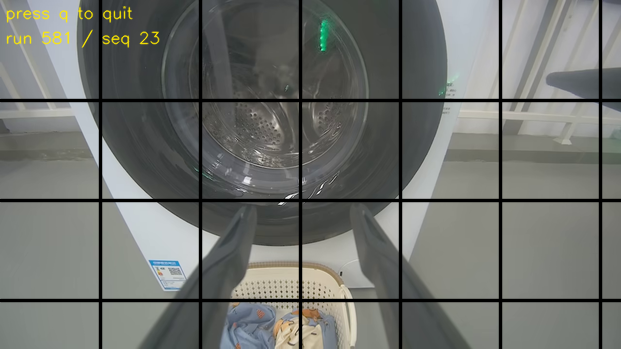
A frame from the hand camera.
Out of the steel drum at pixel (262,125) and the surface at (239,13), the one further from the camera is the steel drum at pixel (262,125).
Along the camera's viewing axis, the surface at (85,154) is 1091 mm out.
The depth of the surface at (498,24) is 1003 mm.
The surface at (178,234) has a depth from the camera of 455 mm.
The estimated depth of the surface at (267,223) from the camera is 399 mm.
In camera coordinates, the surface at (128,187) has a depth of 399 mm.
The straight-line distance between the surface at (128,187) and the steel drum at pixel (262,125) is 249 mm.
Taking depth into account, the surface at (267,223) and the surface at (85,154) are 1214 mm apart.
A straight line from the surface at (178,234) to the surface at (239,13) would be 394 mm long.
